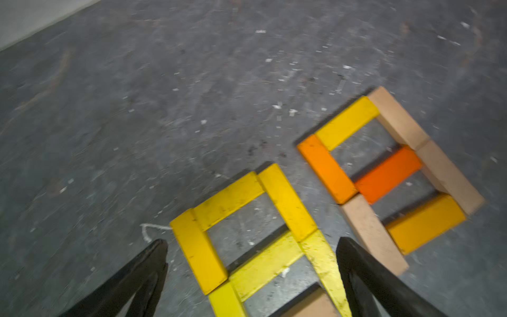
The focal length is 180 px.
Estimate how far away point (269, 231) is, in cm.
22.8
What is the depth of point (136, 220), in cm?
23.6
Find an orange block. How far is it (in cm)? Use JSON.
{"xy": [338, 184], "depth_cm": 22.7}
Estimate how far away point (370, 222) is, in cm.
21.7
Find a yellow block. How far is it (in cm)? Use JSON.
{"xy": [361, 111], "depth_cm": 24.5}
